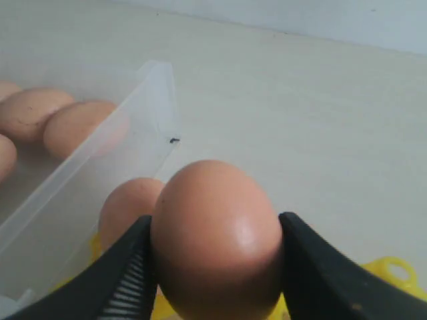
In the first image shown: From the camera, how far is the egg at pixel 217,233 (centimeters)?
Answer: approximately 8.8 cm
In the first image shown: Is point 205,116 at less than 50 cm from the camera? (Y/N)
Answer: Y
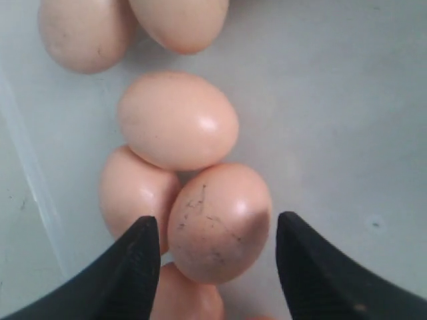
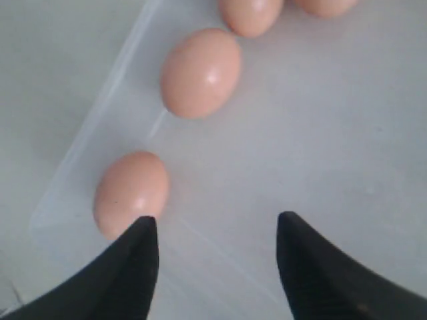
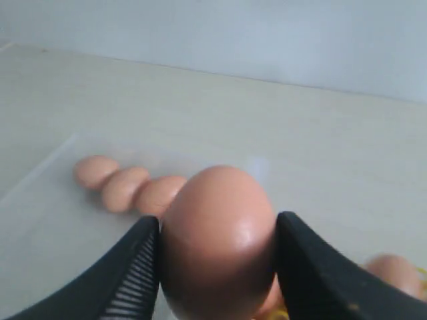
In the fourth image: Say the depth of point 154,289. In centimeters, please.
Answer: approximately 10.8 cm
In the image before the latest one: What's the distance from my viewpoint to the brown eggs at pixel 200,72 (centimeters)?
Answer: approximately 18.4 cm
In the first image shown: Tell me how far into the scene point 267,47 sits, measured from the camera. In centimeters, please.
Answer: approximately 39.3 cm
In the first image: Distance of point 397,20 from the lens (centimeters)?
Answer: approximately 36.1 cm
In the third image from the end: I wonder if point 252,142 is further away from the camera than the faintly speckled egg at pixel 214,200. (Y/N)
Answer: Y
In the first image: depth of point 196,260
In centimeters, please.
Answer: approximately 8.7 cm
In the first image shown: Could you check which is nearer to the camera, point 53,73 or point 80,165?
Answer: point 80,165
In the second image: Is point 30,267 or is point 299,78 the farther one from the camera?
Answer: point 30,267
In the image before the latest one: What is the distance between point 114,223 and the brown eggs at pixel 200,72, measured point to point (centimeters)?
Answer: approximately 10.2 cm
